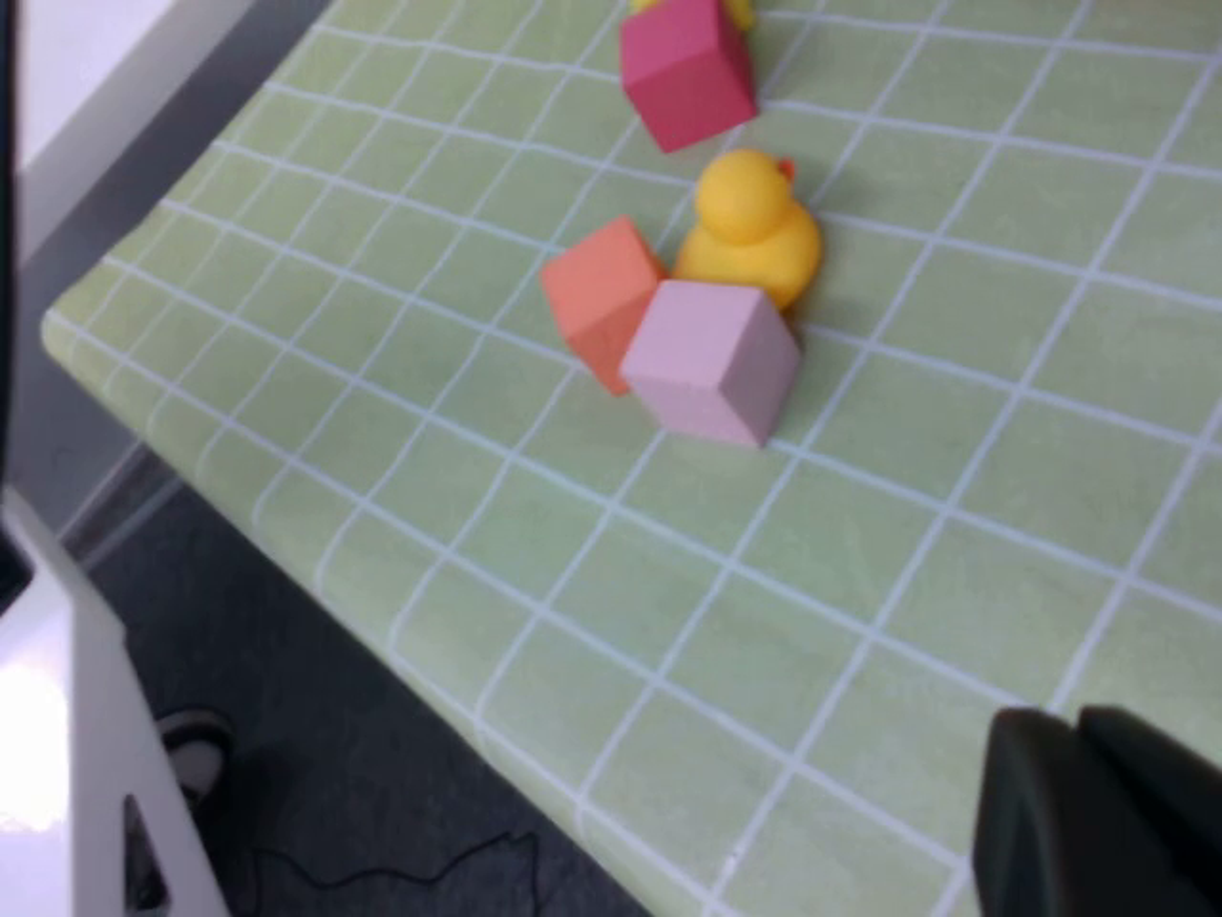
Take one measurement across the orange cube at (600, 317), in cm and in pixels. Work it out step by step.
True size: about 3.8 cm
Endpoints: (565, 341), (664, 275)
Size in pixels = sqrt((664 - 565)^2 + (341 - 275)^2) = 119 px
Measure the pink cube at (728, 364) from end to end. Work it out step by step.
True size: about 4.9 cm
Endpoints: (638, 329), (787, 388)
Size in pixels = sqrt((787 - 638)^2 + (388 - 329)^2) = 160 px
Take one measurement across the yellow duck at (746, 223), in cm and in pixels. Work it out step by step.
True size: about 4.2 cm
Endpoints: (696, 208), (822, 246)
Size in pixels = sqrt((822 - 696)^2 + (246 - 208)^2) = 132 px
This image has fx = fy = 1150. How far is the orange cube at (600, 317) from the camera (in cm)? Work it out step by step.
Distance = focal length * true size / size in pixels = 1150 * 3.8 / 119 = 36.7 cm
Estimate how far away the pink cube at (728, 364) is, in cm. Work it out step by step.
Distance = focal length * true size / size in pixels = 1150 * 4.9 / 160 = 35.2 cm
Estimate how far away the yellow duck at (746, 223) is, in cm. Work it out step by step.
Distance = focal length * true size / size in pixels = 1150 * 4.2 / 132 = 36.6 cm
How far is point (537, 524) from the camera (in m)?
0.38
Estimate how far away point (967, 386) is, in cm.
33.0
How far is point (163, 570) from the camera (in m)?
1.63
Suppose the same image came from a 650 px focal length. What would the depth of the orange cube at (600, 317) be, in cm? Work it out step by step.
Distance = focal length * true size / size in pixels = 650 * 3.8 / 119 = 20.8 cm
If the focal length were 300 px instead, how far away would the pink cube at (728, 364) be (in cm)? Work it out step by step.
Distance = focal length * true size / size in pixels = 300 * 4.9 / 160 = 9.2 cm
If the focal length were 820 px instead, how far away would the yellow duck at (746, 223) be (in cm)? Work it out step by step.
Distance = focal length * true size / size in pixels = 820 * 4.2 / 132 = 26.1 cm
